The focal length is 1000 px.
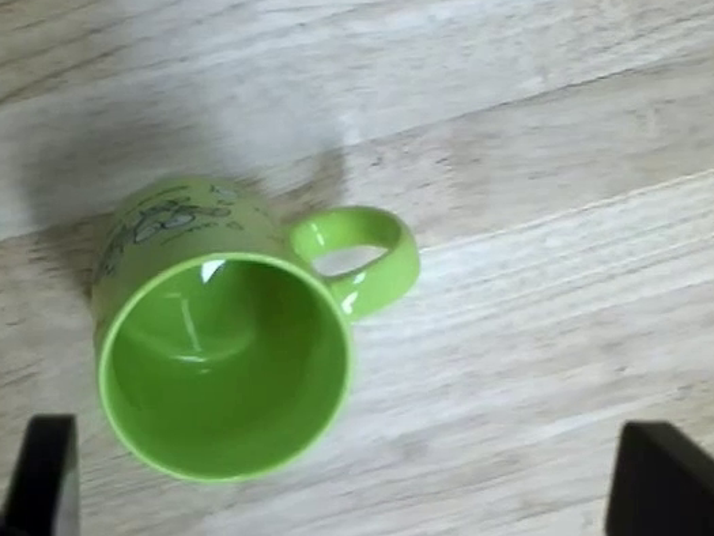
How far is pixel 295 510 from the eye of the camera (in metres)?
0.467

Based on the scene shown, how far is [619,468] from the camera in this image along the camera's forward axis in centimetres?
16.9

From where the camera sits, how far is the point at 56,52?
1.199 feet

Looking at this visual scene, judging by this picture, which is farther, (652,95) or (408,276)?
(652,95)

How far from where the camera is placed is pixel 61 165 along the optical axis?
0.380 metres

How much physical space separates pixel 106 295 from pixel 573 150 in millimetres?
209

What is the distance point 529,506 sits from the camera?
0.500 meters

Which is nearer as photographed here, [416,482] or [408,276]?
[408,276]

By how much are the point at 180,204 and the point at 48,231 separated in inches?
2.62

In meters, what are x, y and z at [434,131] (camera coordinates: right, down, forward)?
(0.029, -0.054, 0.417)

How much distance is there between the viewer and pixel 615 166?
1.459ft

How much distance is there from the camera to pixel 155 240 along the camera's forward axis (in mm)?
332

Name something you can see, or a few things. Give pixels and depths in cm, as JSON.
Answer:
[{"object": "mug", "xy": [225, 373], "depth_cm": 40.0}]

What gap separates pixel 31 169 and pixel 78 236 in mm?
33

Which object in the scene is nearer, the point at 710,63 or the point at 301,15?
the point at 301,15

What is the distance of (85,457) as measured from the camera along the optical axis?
1.402 ft

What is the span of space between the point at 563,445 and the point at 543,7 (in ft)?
0.663

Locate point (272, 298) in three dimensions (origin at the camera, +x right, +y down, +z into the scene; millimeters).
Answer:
(-34, 12, 404)
